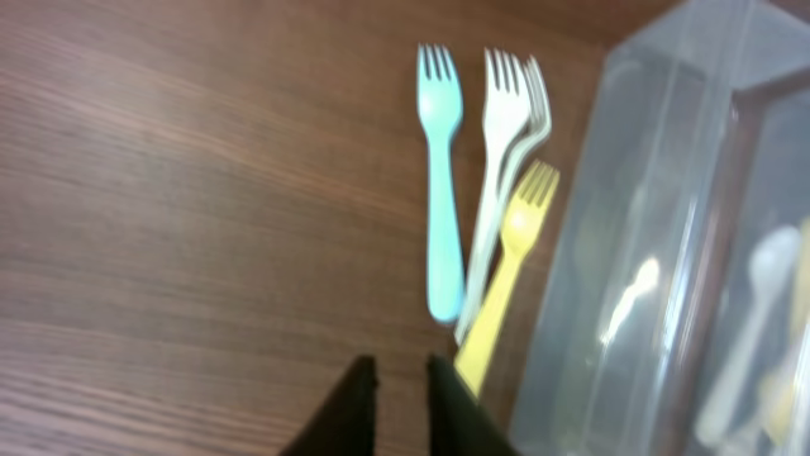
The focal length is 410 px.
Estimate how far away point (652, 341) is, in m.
0.275
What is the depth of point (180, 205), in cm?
20.7
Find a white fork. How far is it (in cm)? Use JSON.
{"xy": [508, 109], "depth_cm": 23.3}
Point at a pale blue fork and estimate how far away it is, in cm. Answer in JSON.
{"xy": [439, 105], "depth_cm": 23.0}
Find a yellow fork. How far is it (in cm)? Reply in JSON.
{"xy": [533, 196], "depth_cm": 25.0}
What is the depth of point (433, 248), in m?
0.234
